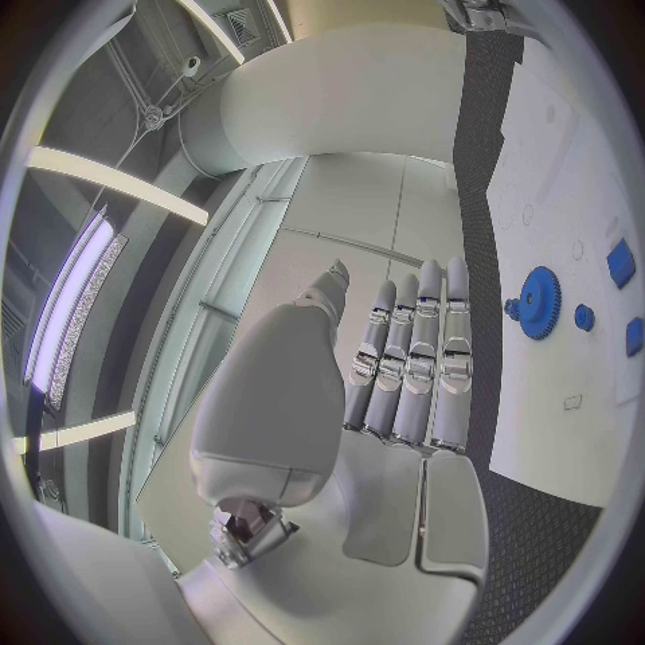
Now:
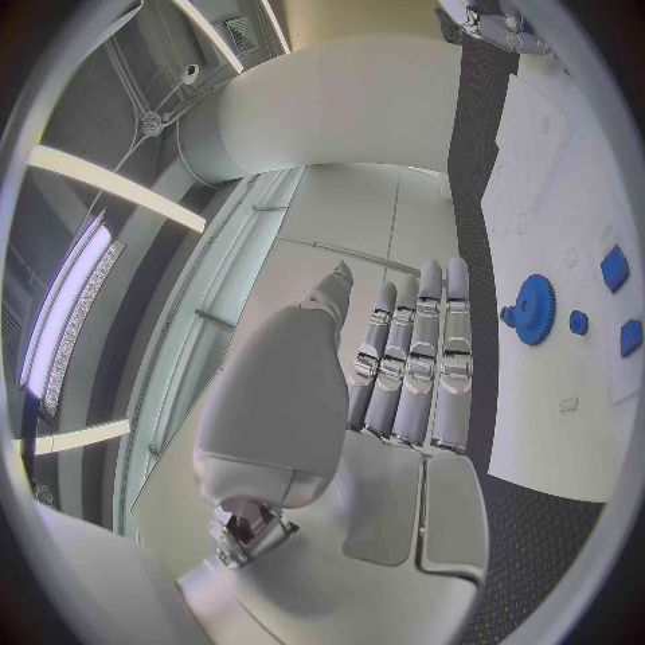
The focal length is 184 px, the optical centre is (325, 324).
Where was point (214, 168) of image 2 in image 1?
[216, 160]
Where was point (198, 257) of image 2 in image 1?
[201, 249]
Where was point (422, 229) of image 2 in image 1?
[427, 219]
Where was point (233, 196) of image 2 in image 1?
[235, 188]
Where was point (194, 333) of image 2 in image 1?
[198, 326]
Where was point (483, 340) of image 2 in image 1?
[486, 333]
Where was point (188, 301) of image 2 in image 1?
[192, 293]
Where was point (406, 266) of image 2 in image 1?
[410, 257]
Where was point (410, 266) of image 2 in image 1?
[414, 257]
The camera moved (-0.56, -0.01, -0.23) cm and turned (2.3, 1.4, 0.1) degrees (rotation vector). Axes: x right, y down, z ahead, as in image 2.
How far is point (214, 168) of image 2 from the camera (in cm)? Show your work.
In image 1: (216, 160)
Lens distortion: too large to triangulate
Depth ≈ 147.3 cm
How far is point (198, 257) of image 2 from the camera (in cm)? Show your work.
In image 1: (201, 249)
Lens distortion: too large to triangulate
Depth ≈ 154.8 cm
